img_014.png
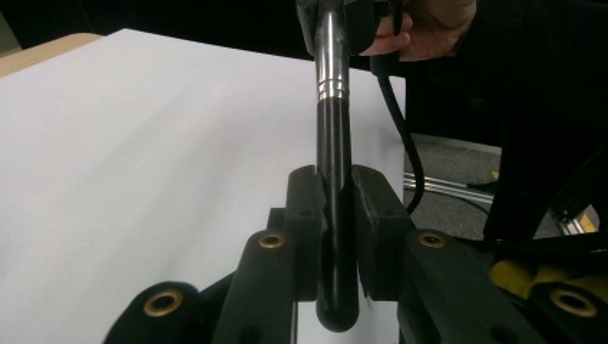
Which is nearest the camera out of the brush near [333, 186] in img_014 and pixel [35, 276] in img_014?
The brush near [333, 186] in img_014.

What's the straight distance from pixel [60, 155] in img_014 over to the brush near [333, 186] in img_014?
305 millimeters.

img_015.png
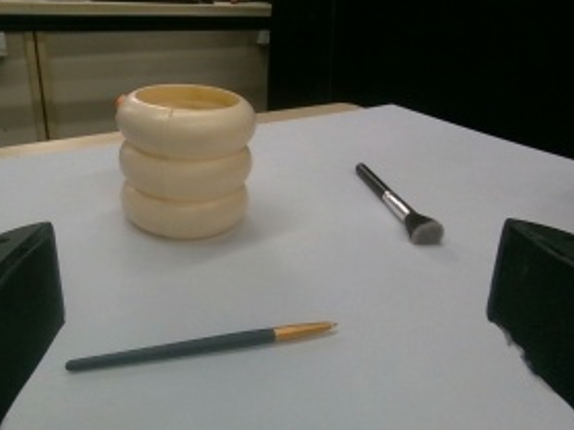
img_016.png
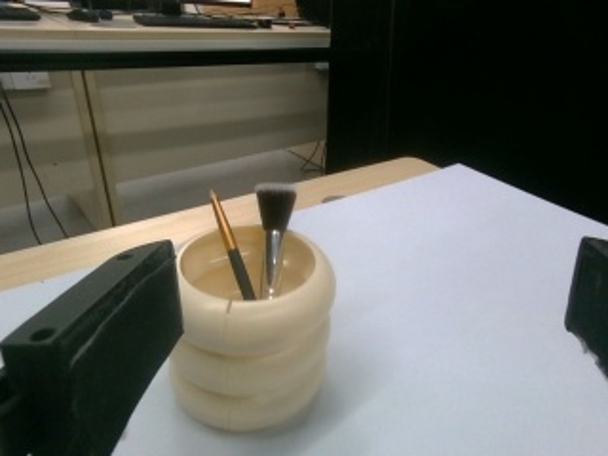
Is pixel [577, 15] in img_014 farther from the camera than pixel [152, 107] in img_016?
No.

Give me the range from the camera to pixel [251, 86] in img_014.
426 millimeters.

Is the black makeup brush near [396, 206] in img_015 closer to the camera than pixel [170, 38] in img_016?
Yes.

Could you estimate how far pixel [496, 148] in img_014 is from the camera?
1418 millimeters.

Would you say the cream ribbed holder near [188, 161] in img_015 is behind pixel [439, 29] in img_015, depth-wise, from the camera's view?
No.

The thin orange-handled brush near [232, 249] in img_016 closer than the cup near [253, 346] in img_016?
No.

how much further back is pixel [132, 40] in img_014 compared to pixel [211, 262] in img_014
291 millimeters.

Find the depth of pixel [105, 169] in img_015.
428 millimeters.

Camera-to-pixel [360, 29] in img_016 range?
1332 millimeters.

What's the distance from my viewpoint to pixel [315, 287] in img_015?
306 millimeters.

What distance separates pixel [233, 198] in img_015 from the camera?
339 millimeters.

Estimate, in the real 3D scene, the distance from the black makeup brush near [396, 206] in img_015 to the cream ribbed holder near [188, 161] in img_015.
200 millimeters.

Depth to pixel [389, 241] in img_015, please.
373 millimeters.

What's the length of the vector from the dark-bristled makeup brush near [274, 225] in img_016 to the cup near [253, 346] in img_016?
82 millimeters.

